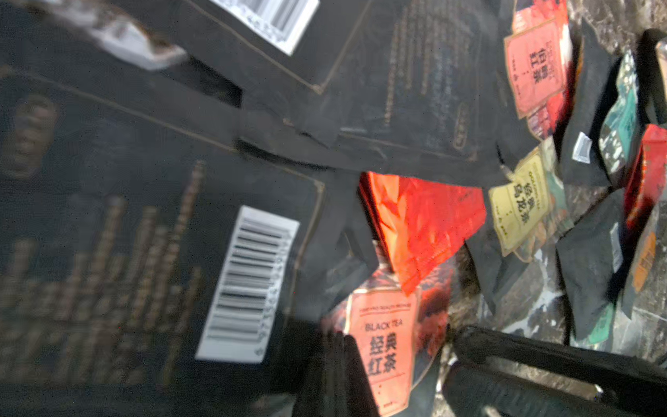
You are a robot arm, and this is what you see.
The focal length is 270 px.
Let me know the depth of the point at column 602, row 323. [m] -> 0.211
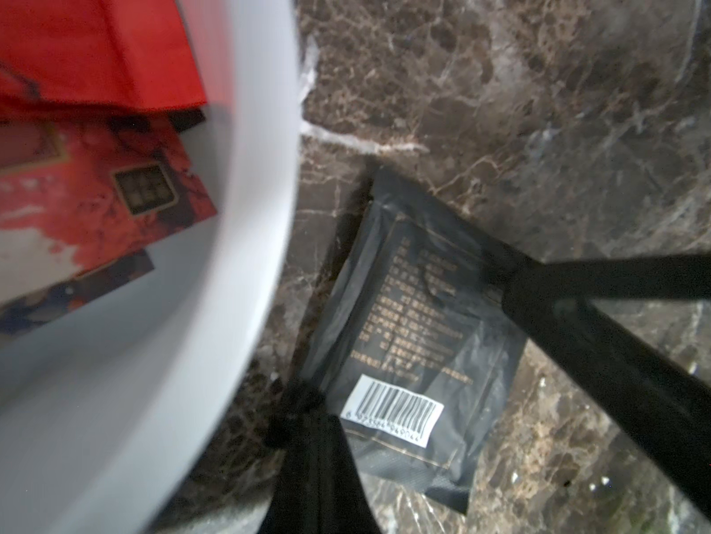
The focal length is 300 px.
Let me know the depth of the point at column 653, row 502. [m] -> 0.165
